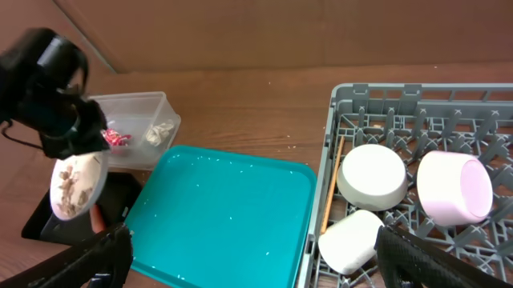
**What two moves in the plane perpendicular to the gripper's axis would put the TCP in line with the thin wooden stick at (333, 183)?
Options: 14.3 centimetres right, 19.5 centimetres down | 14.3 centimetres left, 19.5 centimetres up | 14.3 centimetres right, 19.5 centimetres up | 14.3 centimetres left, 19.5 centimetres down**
14.3 centimetres right, 19.5 centimetres down

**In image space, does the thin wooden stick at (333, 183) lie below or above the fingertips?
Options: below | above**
above

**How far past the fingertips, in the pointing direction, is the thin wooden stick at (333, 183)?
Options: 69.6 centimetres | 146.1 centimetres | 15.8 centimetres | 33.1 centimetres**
33.1 centimetres

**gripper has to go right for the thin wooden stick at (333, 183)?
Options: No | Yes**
Yes

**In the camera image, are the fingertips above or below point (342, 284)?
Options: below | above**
above

